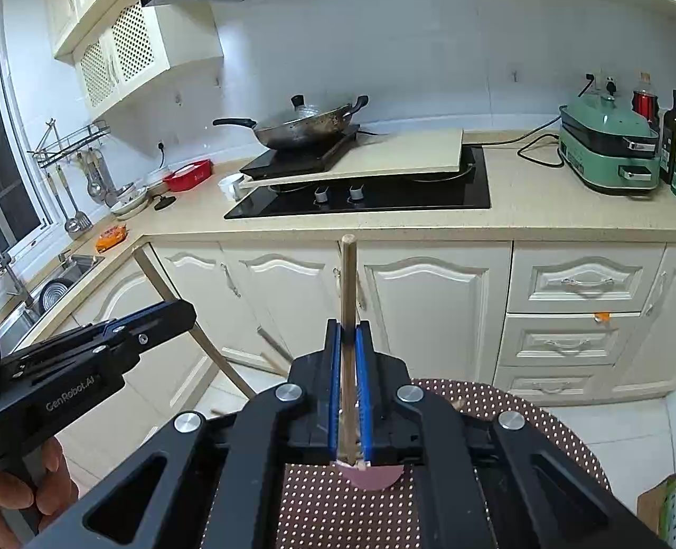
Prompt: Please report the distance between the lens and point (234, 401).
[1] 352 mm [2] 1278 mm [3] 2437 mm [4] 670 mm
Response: 2

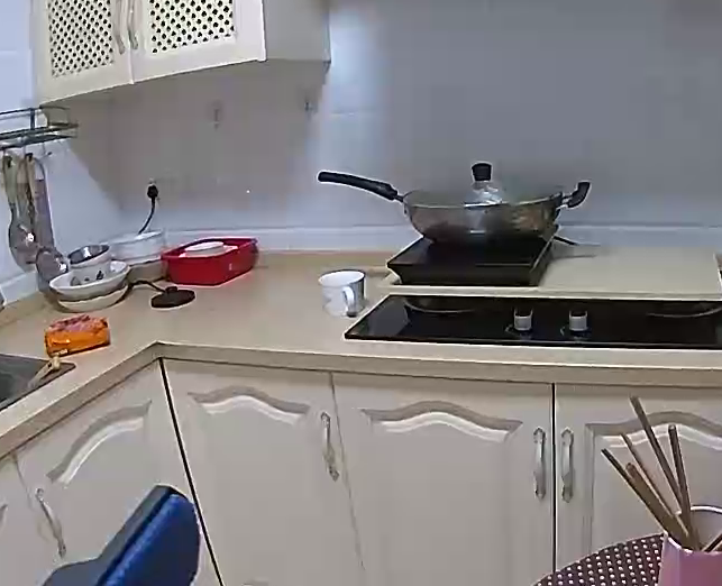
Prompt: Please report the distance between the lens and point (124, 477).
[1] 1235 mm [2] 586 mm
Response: 1

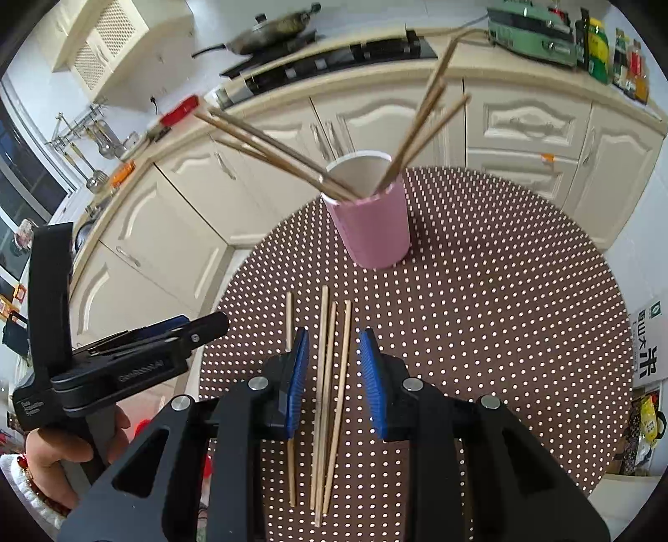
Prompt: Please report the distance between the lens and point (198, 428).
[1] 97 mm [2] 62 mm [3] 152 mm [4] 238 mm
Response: 2

